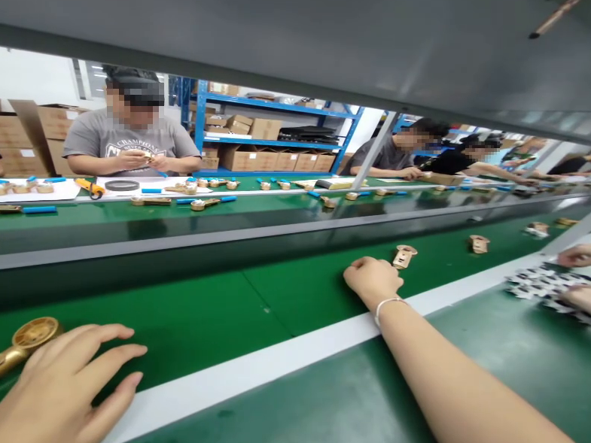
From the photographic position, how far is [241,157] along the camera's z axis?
2.467 metres

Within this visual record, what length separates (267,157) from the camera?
2710 millimetres

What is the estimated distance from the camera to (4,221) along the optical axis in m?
0.415

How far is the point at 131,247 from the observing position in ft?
1.352

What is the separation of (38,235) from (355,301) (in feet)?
2.481

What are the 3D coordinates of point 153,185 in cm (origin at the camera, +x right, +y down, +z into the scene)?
(-52.0, -18.1, 76.6)

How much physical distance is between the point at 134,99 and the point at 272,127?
6.205 ft

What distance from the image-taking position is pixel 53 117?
1292 mm

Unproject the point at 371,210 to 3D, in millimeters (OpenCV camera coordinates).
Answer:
(558, -109, 2051)

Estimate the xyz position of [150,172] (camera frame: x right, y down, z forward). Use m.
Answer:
(-0.644, -0.297, 0.927)

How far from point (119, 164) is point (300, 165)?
261.2 cm

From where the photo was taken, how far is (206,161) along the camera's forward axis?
2.425 m

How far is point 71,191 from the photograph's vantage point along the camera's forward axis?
59.6 cm

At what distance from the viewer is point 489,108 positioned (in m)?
1.585

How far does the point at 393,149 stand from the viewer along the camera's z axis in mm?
1958
